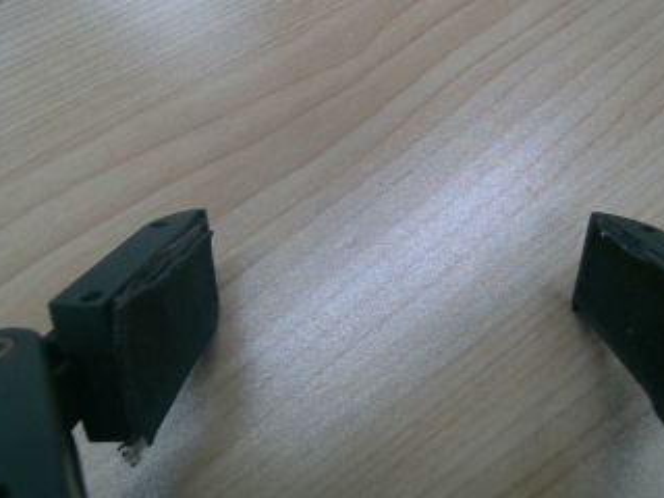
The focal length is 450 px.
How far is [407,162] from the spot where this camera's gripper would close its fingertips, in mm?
22

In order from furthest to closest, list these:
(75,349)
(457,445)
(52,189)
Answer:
(52,189)
(457,445)
(75,349)

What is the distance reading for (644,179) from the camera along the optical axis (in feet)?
0.367

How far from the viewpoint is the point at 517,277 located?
103 millimetres

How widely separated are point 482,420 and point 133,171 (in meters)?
0.103

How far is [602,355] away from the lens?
0.095 meters

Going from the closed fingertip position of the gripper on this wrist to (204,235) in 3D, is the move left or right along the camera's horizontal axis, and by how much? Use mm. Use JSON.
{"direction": "left", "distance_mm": 37}

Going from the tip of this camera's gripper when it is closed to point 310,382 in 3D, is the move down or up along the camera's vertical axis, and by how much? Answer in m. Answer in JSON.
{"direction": "down", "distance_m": 0.033}

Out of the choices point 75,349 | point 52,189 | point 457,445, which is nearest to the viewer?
point 75,349

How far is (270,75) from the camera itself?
131 mm

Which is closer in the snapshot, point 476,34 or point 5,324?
point 5,324

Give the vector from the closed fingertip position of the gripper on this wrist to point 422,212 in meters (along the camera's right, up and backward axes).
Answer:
(0.009, 0.005, -0.004)

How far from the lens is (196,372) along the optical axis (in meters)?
0.099

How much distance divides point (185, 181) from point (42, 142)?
42mm

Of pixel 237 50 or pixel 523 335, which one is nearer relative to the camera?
pixel 523 335

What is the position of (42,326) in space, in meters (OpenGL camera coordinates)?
(-0.064, -0.017, -0.105)

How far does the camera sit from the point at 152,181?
0.119 metres

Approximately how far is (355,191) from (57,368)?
73 millimetres

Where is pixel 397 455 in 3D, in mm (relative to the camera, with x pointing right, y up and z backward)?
(13, -42, -90)

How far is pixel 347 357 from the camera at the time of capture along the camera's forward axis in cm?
9.8

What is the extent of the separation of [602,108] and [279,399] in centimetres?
11.6

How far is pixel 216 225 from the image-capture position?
0.113 meters

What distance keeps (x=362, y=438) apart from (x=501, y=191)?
0.068 metres

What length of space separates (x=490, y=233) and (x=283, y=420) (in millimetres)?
64

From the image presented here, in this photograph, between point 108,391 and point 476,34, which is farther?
point 476,34

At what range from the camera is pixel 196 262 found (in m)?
0.085

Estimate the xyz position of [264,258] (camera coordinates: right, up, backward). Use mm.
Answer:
(-16, -2, -109)
